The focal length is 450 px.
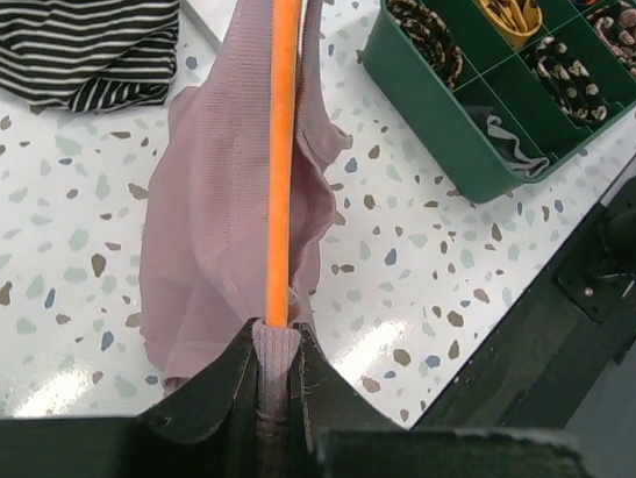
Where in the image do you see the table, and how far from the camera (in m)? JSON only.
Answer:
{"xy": [31, 239], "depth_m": 0.372}

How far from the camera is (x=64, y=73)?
1.232 ft

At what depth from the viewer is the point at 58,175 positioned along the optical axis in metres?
0.393

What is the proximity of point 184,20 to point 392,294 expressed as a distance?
0.353 meters

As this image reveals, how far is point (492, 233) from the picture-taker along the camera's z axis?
1.621ft

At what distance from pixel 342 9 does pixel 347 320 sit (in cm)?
35.7

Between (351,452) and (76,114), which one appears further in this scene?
(76,114)

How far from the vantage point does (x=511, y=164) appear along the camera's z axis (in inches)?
17.55

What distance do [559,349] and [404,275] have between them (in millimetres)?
182

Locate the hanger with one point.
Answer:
(284, 134)

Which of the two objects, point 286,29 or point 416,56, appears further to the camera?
point 416,56

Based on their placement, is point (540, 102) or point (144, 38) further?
point (540, 102)

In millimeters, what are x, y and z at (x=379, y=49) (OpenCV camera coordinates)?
(63, -194, 472)

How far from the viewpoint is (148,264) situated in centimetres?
37.5

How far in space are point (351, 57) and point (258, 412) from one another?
47.8 centimetres

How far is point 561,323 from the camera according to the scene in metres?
0.477

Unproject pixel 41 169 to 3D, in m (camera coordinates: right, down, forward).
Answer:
(-0.244, -0.061, 0.391)

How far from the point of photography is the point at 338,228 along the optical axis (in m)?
0.449

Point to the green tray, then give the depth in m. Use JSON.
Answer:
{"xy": [437, 123], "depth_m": 0.459}

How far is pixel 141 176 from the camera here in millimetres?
412
